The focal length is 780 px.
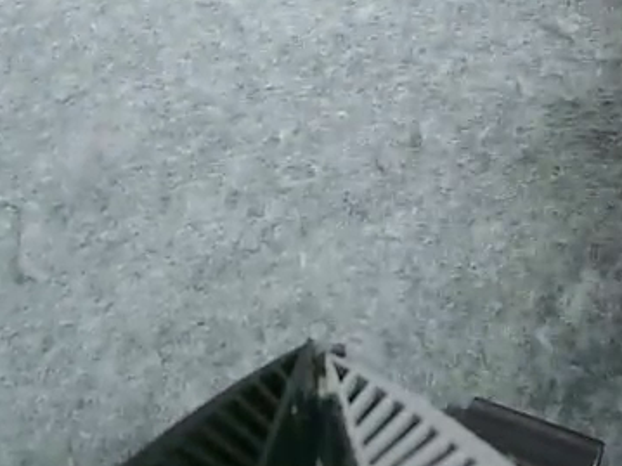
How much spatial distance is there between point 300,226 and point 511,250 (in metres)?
0.071

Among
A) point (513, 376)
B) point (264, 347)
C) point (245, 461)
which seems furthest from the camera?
point (264, 347)

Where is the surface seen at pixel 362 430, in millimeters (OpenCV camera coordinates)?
(7, 27, 107)

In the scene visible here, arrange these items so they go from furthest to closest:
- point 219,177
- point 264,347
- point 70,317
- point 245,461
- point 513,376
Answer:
1. point 219,177
2. point 70,317
3. point 264,347
4. point 513,376
5. point 245,461

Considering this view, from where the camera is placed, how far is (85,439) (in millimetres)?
227

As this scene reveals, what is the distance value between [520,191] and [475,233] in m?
0.023

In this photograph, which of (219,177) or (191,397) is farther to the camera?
(219,177)

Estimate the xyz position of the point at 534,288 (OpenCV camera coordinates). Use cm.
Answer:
(6.6, 1.6, 22.6)

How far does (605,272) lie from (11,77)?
27.1 centimetres

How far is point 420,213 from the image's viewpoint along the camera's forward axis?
25.5 centimetres

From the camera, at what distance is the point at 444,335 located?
223 millimetres

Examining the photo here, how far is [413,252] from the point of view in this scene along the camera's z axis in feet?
0.804

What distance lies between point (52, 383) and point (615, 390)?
0.164 m

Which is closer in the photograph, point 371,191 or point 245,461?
point 245,461

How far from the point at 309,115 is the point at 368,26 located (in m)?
0.057

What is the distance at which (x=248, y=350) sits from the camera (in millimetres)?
234

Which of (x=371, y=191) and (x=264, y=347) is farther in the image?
(x=371, y=191)

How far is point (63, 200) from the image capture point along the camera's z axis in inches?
11.73

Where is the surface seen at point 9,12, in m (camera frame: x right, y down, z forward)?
(-0.147, -0.108, 0.397)

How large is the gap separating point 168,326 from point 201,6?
180 millimetres

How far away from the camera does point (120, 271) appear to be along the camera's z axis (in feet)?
0.878

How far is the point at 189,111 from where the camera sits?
1.043ft

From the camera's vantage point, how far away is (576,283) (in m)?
0.224
